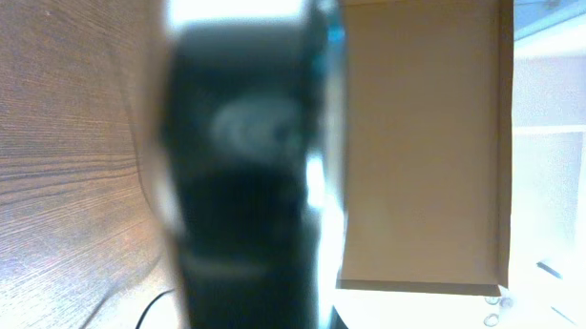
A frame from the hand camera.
Give the 3D distance separating the point at 131,107 and the point at 493,305.
=> ~302.6 centimetres
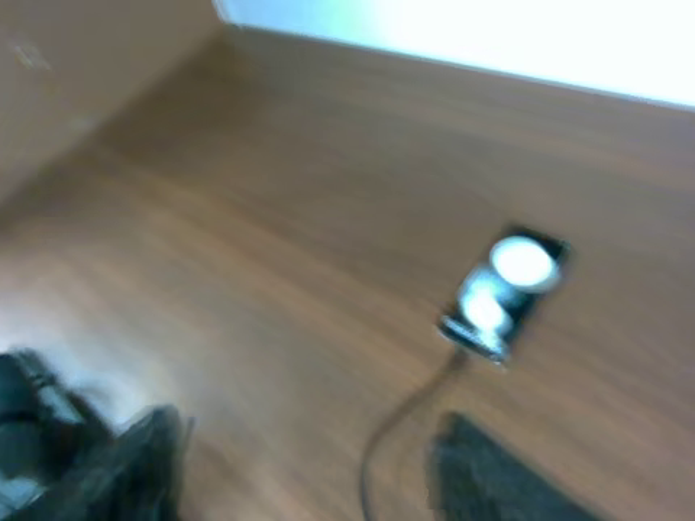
Give the 3D distance separating the point at 178,41 and the point at 354,204.
=> ~64.0 centimetres
